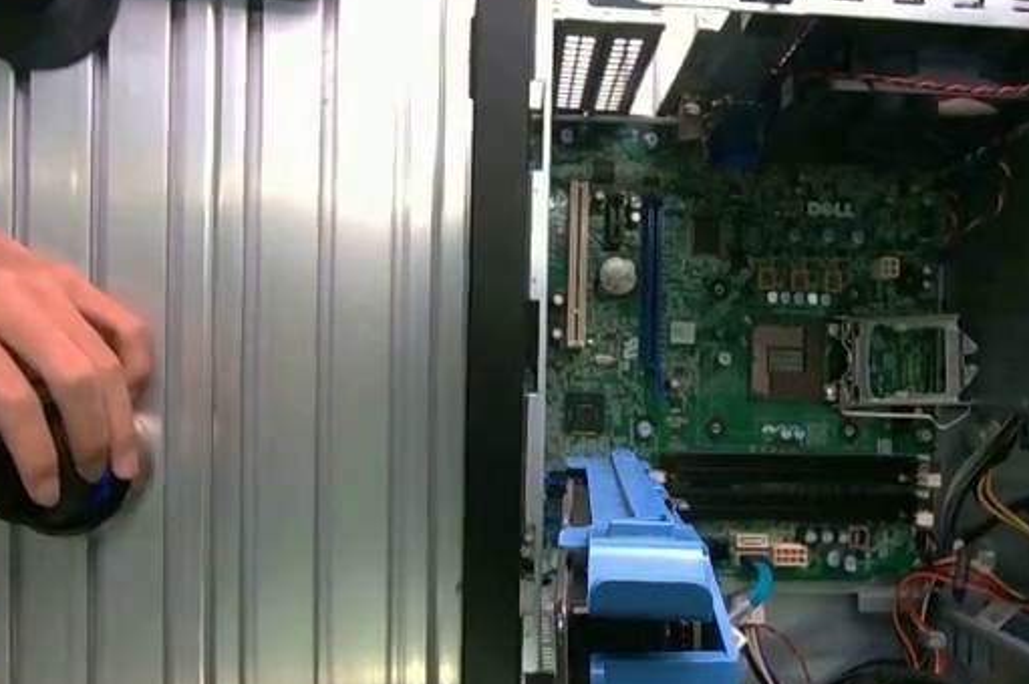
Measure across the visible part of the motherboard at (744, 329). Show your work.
Actual size: about 21.2 cm
Opposite edges: (738, 565), (749, 172)
Size in pixels = sqrt((749 - 738)^2 + (565 - 172)^2) = 393 px
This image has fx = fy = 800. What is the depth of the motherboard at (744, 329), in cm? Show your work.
Depth = focal length * actual size / size in pixels = 800 * 21.2 / 393 = 43.2 cm
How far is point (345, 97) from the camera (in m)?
0.430
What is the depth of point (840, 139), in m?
0.357
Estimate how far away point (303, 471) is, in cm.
43.1
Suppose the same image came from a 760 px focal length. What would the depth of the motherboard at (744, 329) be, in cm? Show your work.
Depth = focal length * actual size / size in pixels = 760 * 21.2 / 393 = 41.0 cm
